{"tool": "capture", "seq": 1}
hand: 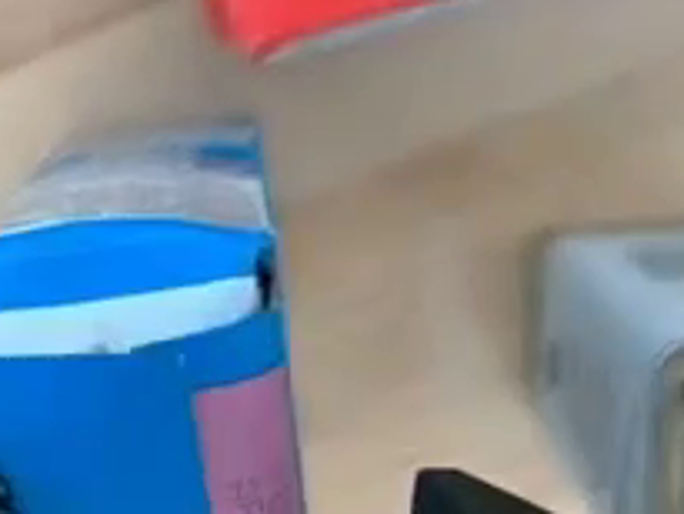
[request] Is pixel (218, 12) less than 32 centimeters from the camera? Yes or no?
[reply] yes
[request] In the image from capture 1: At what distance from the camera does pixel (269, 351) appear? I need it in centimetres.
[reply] 10.9 centimeters
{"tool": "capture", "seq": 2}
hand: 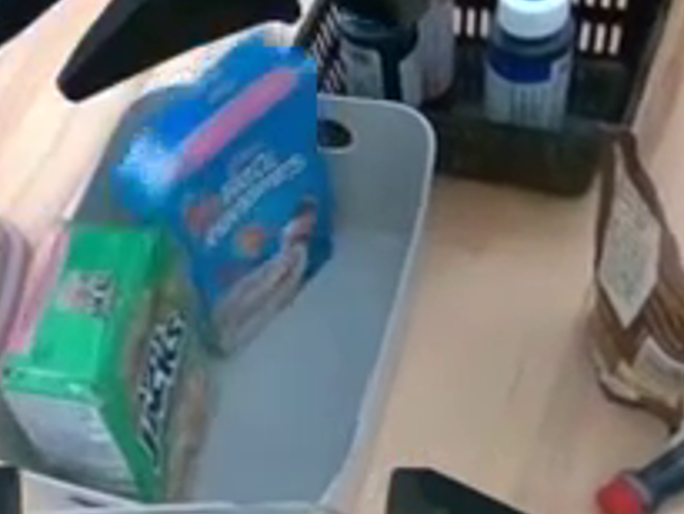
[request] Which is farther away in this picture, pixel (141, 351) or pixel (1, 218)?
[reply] pixel (1, 218)
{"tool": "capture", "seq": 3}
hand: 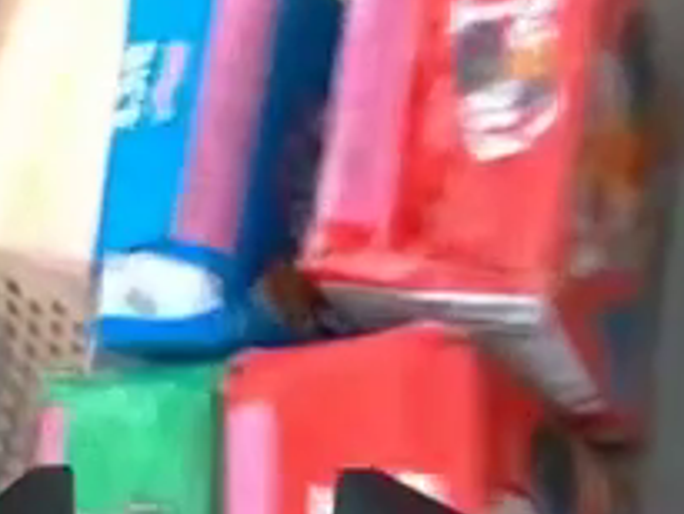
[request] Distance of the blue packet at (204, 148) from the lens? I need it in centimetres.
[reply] 18.7 centimeters
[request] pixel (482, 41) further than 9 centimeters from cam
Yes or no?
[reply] yes
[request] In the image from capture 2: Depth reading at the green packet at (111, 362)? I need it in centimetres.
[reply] 35.7 centimeters
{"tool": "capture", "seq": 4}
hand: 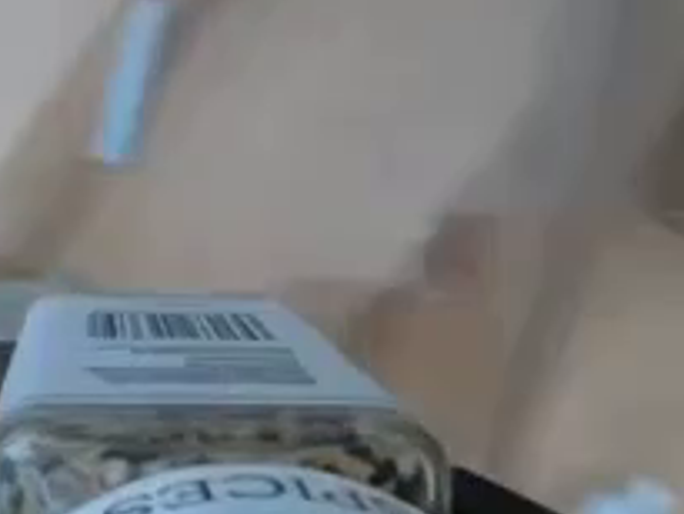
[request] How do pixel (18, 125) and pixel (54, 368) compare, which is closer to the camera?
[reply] pixel (54, 368)
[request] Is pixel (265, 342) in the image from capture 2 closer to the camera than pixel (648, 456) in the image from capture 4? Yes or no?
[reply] no
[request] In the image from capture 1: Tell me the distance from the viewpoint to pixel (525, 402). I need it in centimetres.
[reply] 24.7 centimeters
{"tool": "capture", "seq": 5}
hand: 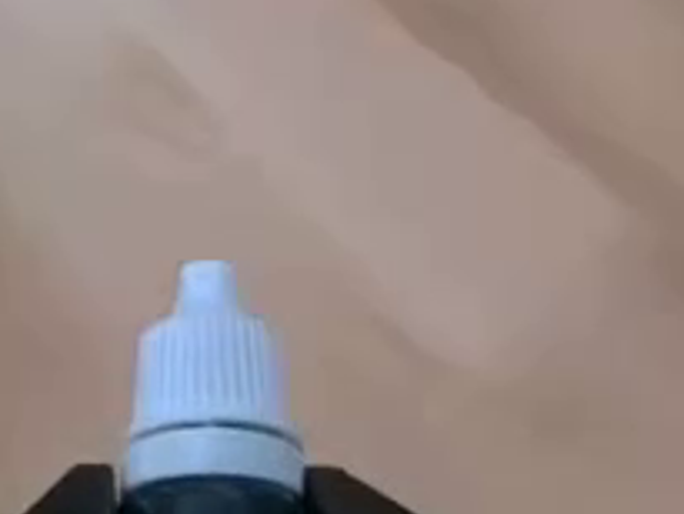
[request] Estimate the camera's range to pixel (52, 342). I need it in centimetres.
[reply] 22.2 centimeters
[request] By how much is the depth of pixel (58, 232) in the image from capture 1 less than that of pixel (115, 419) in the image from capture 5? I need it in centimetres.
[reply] 10.1 centimeters
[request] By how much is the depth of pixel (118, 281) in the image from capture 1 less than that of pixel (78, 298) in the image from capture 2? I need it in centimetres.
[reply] 25.5 centimeters
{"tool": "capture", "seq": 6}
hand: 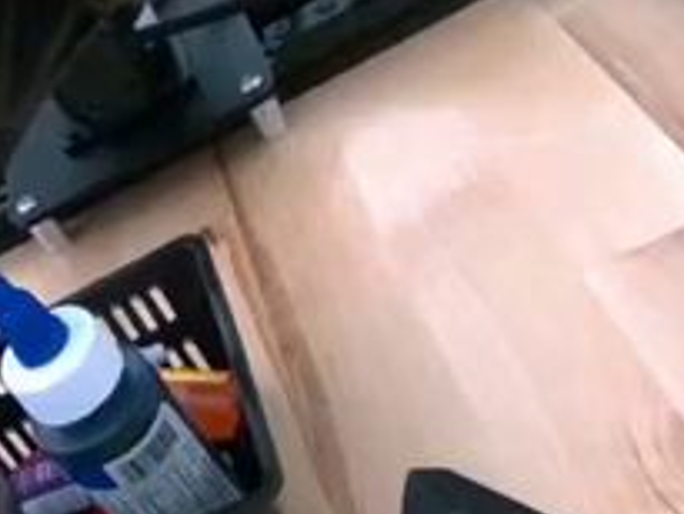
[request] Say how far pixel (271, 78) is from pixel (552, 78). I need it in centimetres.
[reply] 10.7 centimeters
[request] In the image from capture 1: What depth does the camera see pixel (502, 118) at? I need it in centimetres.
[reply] 23.0 centimeters
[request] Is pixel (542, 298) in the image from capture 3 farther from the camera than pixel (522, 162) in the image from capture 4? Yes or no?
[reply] no
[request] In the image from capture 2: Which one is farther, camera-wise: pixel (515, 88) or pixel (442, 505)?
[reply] pixel (515, 88)
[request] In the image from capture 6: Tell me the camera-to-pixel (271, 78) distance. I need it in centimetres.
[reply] 44.8 centimeters
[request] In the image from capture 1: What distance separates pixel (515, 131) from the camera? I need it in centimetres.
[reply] 23.1 centimeters
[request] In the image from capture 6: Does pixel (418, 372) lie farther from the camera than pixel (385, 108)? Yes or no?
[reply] no
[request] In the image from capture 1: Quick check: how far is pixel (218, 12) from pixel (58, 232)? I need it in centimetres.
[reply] 9.2 centimeters
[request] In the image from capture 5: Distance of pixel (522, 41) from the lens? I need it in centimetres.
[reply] 22.6 centimeters
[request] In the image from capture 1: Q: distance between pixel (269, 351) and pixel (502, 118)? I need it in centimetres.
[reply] 13.3 centimeters
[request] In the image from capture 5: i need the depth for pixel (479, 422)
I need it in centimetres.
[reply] 18.6 centimeters
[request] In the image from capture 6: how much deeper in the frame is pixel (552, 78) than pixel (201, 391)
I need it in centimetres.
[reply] 11.8 centimeters
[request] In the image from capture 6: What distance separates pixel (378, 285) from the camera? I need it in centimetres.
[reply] 37.3 centimeters
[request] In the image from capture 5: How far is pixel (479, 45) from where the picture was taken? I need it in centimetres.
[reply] 22.9 centimeters
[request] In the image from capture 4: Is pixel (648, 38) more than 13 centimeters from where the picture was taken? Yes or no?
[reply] yes
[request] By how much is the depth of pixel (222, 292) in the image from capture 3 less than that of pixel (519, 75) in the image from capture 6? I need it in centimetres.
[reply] 24.5 centimeters
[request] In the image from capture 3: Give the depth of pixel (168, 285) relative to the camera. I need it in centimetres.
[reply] 18.0 centimeters
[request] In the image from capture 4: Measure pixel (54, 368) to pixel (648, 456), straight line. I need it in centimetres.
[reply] 18.8 centimeters
